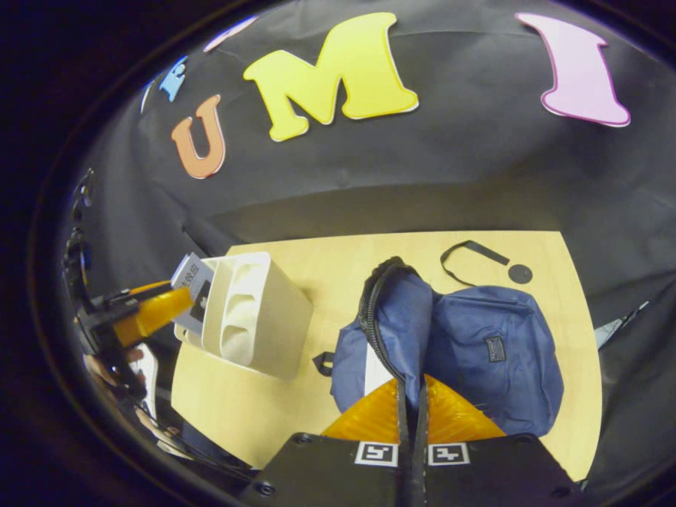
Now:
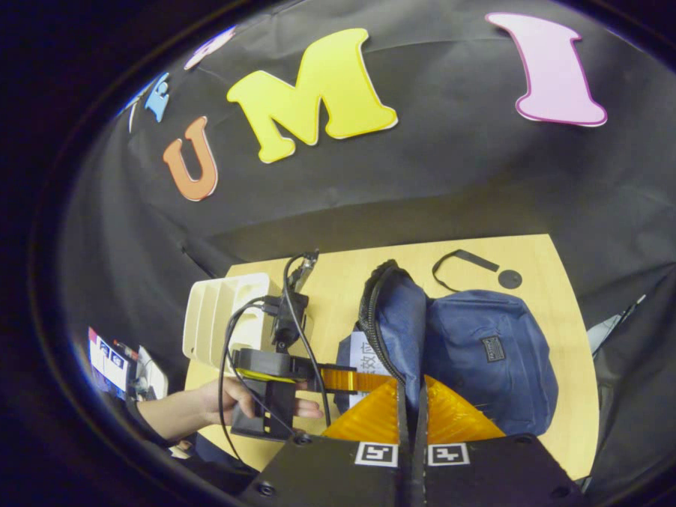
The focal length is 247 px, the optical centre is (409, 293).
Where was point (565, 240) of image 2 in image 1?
[577, 239]
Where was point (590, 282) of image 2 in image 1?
[600, 283]
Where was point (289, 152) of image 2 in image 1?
[302, 131]
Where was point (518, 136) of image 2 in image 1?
[539, 130]
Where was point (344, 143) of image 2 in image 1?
[360, 124]
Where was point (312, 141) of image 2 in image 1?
[327, 120]
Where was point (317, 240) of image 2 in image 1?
[323, 222]
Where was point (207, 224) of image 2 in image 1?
[209, 203]
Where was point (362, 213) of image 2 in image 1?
[372, 196]
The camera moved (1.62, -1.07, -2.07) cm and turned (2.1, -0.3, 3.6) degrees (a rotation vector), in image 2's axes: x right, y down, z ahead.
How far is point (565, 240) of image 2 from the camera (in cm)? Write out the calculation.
Match in image 1: (577, 239)
Lens distortion: too large to triangulate
Depth by eye ≈ 55.7 cm
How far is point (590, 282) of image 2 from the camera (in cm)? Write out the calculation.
Match in image 1: (600, 283)
Lens distortion: too large to triangulate
Depth by eye ≈ 63.5 cm
